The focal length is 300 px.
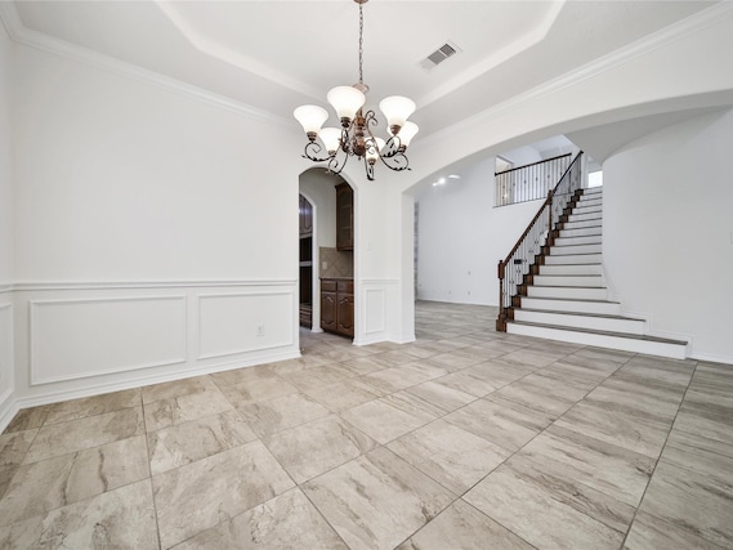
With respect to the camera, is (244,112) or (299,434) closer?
(299,434)

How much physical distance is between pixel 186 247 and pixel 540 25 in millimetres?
3547

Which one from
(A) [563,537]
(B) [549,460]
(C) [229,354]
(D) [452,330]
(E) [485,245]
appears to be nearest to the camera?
(A) [563,537]

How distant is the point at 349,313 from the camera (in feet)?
15.0

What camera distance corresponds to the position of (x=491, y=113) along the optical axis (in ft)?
10.5

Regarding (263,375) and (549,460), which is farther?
(263,375)

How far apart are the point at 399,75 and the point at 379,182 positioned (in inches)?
67.8

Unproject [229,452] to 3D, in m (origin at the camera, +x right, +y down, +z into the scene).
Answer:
(-0.77, 1.01, 1.72)

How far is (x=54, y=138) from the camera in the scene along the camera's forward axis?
8.02 ft

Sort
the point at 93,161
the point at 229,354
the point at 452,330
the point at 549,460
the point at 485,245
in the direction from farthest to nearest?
the point at 485,245 > the point at 452,330 > the point at 229,354 > the point at 93,161 > the point at 549,460

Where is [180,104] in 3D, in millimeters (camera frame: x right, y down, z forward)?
(-1769, -1630, 2937)

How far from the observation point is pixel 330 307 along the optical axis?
5.03 metres

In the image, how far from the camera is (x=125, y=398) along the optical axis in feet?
8.16

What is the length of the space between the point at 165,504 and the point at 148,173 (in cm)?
264

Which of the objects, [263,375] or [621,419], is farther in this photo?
[263,375]

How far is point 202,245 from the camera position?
305cm

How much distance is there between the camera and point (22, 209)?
2.34 m

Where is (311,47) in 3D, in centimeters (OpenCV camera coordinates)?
(-45, -187, 246)

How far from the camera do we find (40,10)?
2.15 m

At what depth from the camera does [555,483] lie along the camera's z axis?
1.40m

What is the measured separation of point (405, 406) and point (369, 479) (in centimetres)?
85

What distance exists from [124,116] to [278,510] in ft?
10.7

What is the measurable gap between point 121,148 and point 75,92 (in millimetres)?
482
